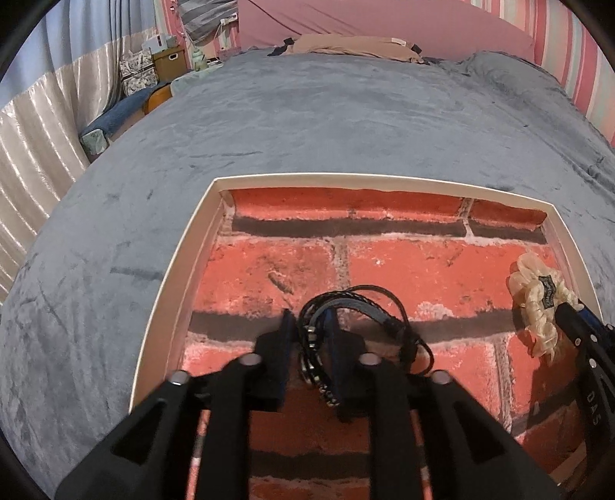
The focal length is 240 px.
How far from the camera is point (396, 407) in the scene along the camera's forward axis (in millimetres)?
49

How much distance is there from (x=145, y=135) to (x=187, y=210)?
317 mm

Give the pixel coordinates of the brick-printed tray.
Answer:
(181, 277)

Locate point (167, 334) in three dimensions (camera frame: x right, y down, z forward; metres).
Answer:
(-0.080, 0.047, 0.112)

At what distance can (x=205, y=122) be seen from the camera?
32.7cm

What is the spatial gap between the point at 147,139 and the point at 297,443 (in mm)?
487

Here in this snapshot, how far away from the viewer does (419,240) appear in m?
0.165

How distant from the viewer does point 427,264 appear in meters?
0.152

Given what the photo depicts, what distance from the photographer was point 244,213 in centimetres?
18.8

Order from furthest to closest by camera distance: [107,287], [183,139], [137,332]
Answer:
[183,139] → [107,287] → [137,332]

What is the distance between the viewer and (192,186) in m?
0.218

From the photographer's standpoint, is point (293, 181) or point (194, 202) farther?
point (194, 202)

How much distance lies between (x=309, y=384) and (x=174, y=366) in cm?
8.0

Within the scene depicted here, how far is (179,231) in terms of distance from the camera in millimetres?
182

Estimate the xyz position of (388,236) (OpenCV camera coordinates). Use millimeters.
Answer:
(59, -12, 169)

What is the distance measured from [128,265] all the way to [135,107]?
1536 millimetres

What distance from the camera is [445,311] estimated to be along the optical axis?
0.427 ft

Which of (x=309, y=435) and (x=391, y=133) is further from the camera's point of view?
(x=391, y=133)

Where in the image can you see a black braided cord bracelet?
(358, 327)
